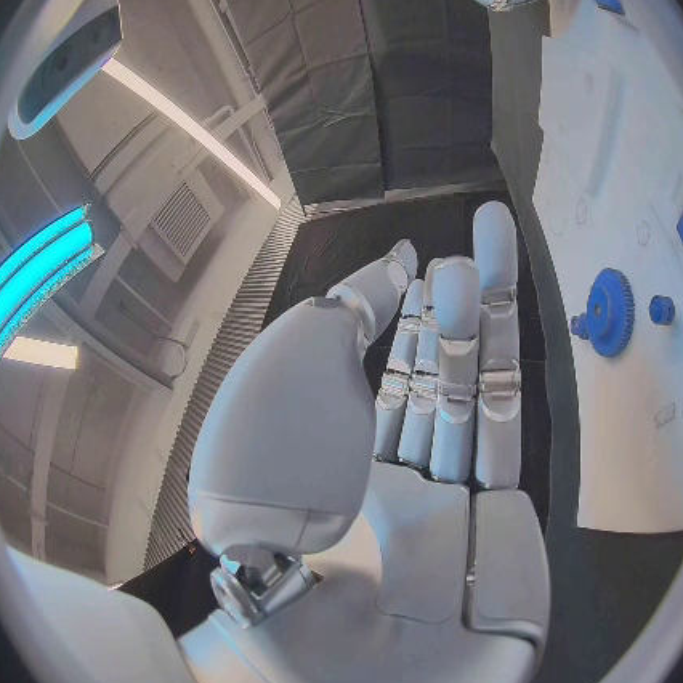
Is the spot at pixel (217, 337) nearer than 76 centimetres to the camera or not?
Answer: no
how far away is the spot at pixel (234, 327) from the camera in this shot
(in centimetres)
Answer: 129.8 centimetres
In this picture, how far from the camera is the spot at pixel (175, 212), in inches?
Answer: 55.5 inches
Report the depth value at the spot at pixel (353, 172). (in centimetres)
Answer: 103.9 centimetres
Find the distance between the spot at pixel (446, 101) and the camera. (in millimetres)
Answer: 622 millimetres
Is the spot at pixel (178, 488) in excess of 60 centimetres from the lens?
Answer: yes
